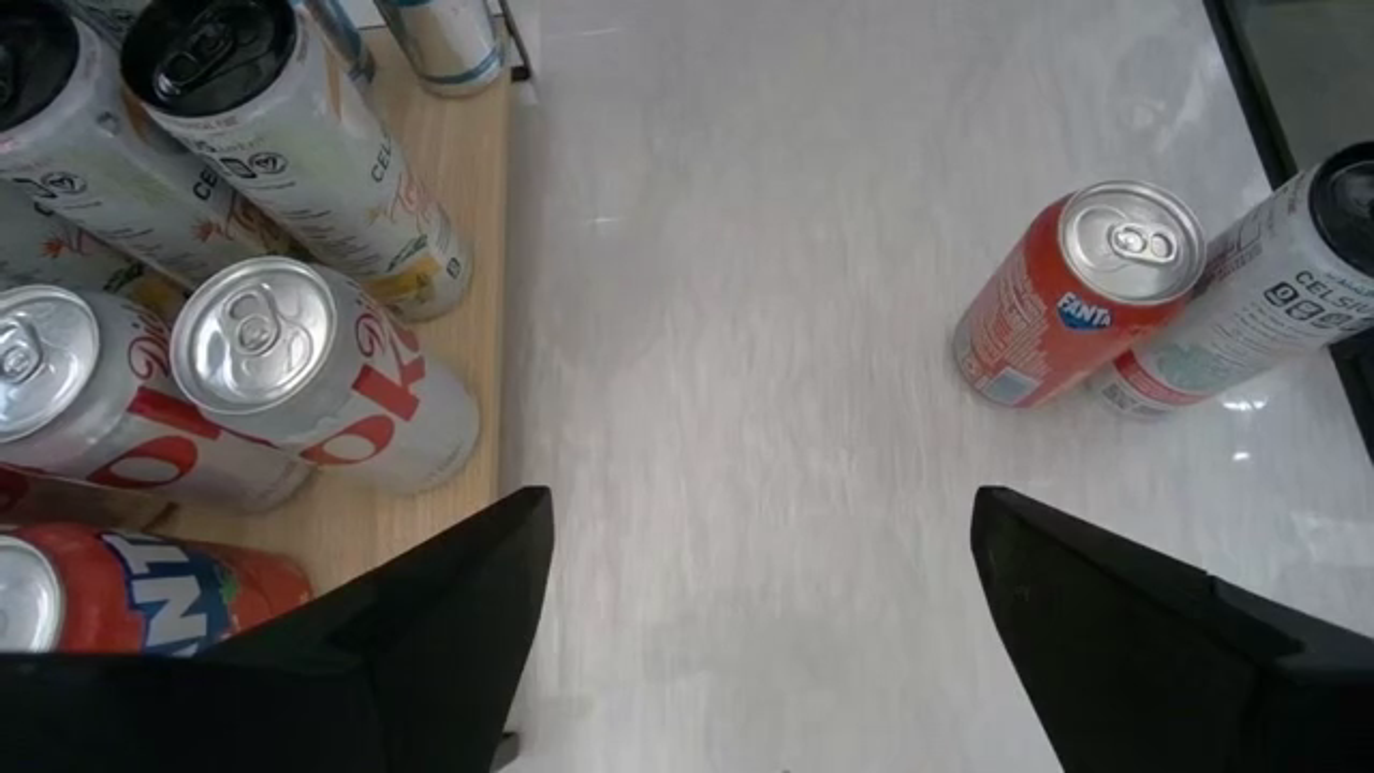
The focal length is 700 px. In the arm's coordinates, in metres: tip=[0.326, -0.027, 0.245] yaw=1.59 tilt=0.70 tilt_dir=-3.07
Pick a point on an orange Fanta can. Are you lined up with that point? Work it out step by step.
Orange Fanta can: pixel (1068, 290)
Spot straight below the gripper: (741, 605)
Error right in the picture ≈ 0.128 m
Error up in the picture ≈ 0.109 m
Picture right, in the arm's axes = (cos(yaw), sin(yaw)) = (cos(1.59), sin(1.59)) = (-0.019, 1.000)
Picture up, in the arm's axes = (-sin(yaw), cos(yaw)) = (-1.000, -0.019)
Move = error right · picture right + error up · picture up = 0.128 · (-0.019, 1.000) + 0.109 · (-1.000, -0.019) = (-0.111, 0.126) m
Goal = tip + move = (0.326, -0.027) + (-0.111, 0.126) = (0.215, 0.099) m
Distance to move = √((-0.111)² + 0.126²) = 0.168 m
Lined up (within 0.02 m)? 0.168 ≥ 0.02, so no
